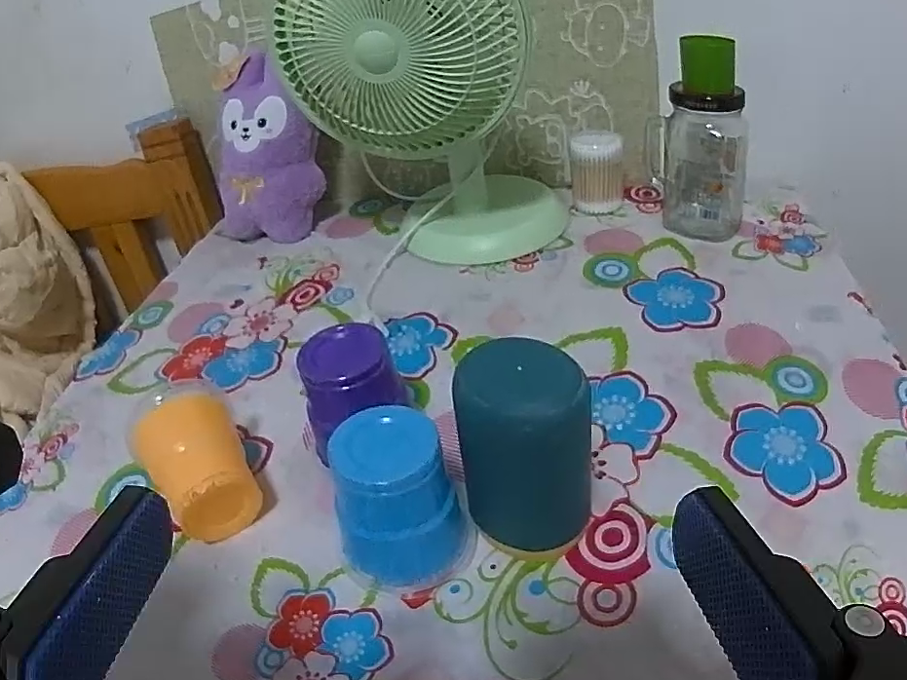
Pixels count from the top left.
**Would you say the blue cup at pixel <403, 521> is wider than 0.1 metres?**
No

**The purple cup at pixel <349, 372> and the blue cup at pixel <403, 521>: which of them is farther from the lens?**
purple cup

**How far are the purple cup at pixel <349, 372> and the blue cup at pixel <403, 521> from each other? (in m) Number only.**
0.092

**What distance separates the green desk fan at pixel <397, 19> from the orange cup at pixel <186, 442>? (in m) Number only.**
0.321

**Tell me how far into the scene the orange cup at pixel <186, 442> sits, measured from the camera. (in m) Number only.**
0.326

